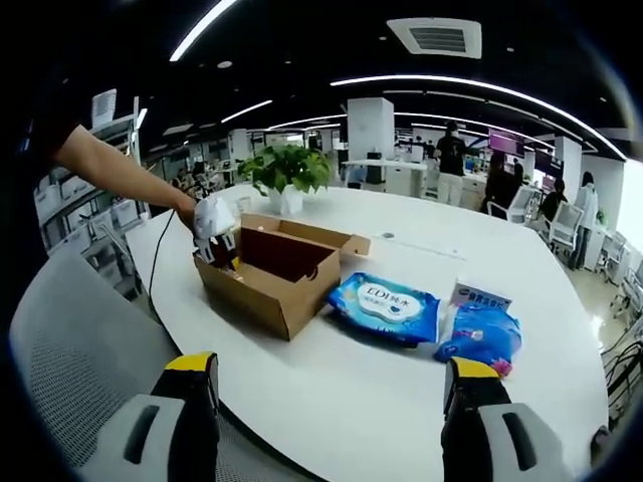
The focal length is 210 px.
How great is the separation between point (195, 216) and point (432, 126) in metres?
6.656

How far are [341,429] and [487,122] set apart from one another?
6.967 m

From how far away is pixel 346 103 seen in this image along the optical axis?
4590 mm

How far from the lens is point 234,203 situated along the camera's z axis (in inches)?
45.34

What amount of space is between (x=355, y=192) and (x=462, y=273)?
882 mm

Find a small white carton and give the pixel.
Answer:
(480, 295)

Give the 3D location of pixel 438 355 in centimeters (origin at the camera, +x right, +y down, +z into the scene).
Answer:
(15.9, 14.3, 26.0)

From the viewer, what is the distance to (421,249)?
0.561 metres

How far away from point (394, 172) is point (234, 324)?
10.852ft

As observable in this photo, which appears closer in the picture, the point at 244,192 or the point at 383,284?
the point at 383,284

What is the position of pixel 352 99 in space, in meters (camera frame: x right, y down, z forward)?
(0.573, -4.198, 4.417)

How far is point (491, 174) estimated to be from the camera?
1935mm

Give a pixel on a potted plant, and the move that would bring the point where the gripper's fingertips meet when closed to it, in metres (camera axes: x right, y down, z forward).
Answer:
(287, 173), offset (-0.173, -0.382, 0.621)

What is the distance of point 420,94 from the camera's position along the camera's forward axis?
4.002m

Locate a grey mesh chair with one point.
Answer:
(80, 351)

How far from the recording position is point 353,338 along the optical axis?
315 millimetres

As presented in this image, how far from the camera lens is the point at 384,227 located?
0.710 meters

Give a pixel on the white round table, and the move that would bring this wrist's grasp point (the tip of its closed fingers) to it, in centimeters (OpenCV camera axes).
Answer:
[402, 401], offset (8.0, 12.5, 8.7)

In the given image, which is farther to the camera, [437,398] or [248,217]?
[248,217]

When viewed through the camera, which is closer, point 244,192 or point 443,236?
point 443,236

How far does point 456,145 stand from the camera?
2.082m
